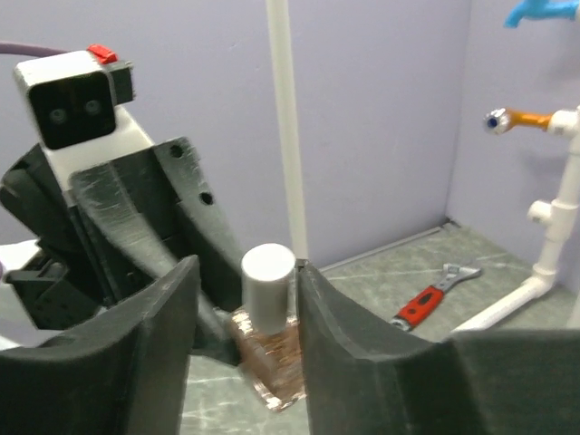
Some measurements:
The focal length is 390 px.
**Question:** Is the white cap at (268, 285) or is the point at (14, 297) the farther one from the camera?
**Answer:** That would be the point at (14, 297).

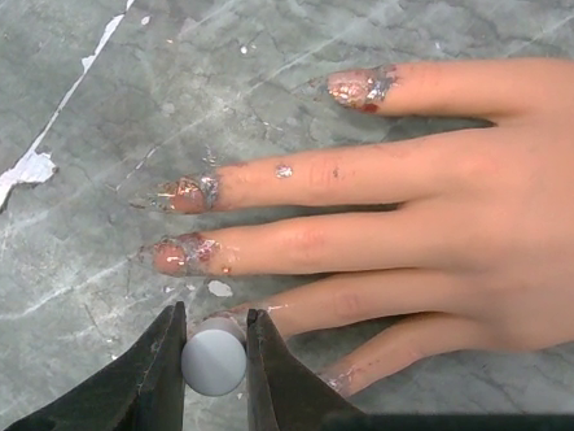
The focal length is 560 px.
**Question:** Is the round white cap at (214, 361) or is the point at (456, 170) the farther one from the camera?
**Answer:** That would be the point at (456, 170).

